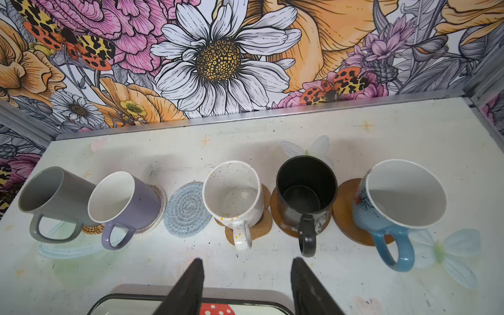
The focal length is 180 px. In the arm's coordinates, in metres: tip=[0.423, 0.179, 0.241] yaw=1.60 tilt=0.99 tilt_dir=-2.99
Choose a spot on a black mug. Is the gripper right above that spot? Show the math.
Black mug: at (307, 184)
Going straight down, the gripper lands at: (271, 271)
Offset right in the image ~ 0.076 m
Offset up in the image ~ 0.128 m
Image right, in the arm's axes = (cos(yaw), sin(yaw)) = (cos(1.60), sin(1.60)) = (-0.029, 1.000)
Image up, in the arm's axes = (-sin(yaw), cos(yaw)) = (-1.000, -0.029)
Move = offset right * image right + offset up * image up = 0.076 * (-0.029, 1.000) + 0.128 * (-1.000, -0.029) = (-0.130, 0.072) m
New position = tip + move = (0.423, 0.179) + (-0.130, 0.072) = (0.293, 0.251) m
Distance to move = sqrt((-0.130)**2 + 0.072**2) = 0.149 m
Lined up (within 0.02 m)? 0.149 >= 0.02, so no
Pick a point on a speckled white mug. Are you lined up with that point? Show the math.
Speckled white mug: at (235, 176)
Going straight down, the gripper lands at: (271, 271)
Offset right in the image ~ -0.052 m
Offset up in the image ~ 0.141 m
Image right, in the arm's axes = (cos(yaw), sin(yaw)) = (cos(1.60), sin(1.60)) = (-0.029, 1.000)
Image up, in the arm's axes = (-sin(yaw), cos(yaw)) = (-1.000, -0.029)
Move = offset right * image right + offset up * image up = -0.052 * (-0.029, 1.000) + 0.141 * (-1.000, -0.029) = (-0.139, -0.056) m
New position = tip + move = (0.423, 0.179) + (-0.139, -0.056) = (0.284, 0.123) m
Distance to move = sqrt((-0.139)**2 + (-0.056)**2) = 0.150 m
Lined up (within 0.02 m)? 0.150 >= 0.02, so no
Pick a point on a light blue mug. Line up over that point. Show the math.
Light blue mug: at (417, 190)
Going straight down, the gripper lands at: (271, 271)
Offset right in the image ~ 0.199 m
Offset up in the image ~ 0.082 m
Image right, in the arm's axes = (cos(yaw), sin(yaw)) = (cos(1.60), sin(1.60)) = (-0.029, 1.000)
Image up, in the arm's axes = (-sin(yaw), cos(yaw)) = (-1.000, -0.029)
Move = offset right * image right + offset up * image up = 0.199 * (-0.029, 1.000) + 0.082 * (-1.000, -0.029) = (-0.088, 0.197) m
New position = tip + move = (0.423, 0.179) + (-0.088, 0.197) = (0.335, 0.376) m
Distance to move = sqrt((-0.088)**2 + 0.197**2) = 0.216 m
Lined up before the move (within 0.02 m)? 0.216 >= 0.02, so no
